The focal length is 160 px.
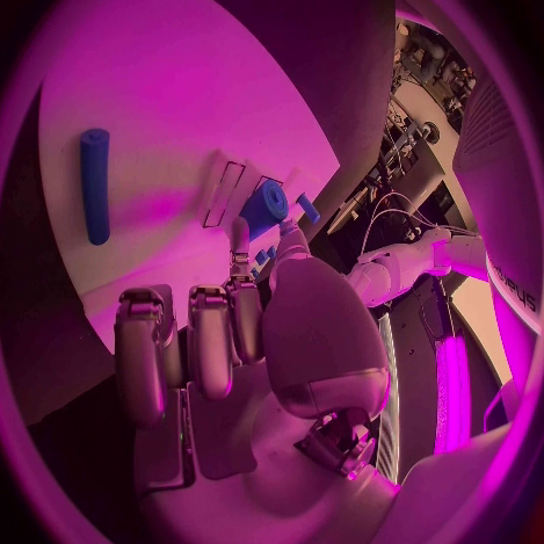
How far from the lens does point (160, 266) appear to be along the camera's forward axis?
5.19 inches

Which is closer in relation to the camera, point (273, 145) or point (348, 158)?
point (273, 145)

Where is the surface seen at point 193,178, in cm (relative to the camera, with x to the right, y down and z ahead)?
(-5.6, -5.4, 9.5)

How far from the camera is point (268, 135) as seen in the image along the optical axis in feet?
0.37

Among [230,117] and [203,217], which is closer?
[230,117]

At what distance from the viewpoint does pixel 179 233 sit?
0.12 metres

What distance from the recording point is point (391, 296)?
32.6cm

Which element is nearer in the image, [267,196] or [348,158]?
[267,196]

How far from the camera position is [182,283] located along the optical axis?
0.19 metres

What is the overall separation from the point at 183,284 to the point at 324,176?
0.908 feet

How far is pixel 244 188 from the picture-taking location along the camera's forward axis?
12.1 centimetres

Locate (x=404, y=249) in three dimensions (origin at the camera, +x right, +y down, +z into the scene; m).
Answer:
(0.356, -0.047, 0.334)

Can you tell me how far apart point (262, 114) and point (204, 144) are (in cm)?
4.7

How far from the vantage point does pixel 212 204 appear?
11.4 cm

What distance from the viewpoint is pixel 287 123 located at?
11.5 cm

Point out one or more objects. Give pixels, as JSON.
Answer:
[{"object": "board", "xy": [167, 98]}]

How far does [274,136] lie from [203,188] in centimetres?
7.1

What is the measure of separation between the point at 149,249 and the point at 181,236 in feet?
0.10
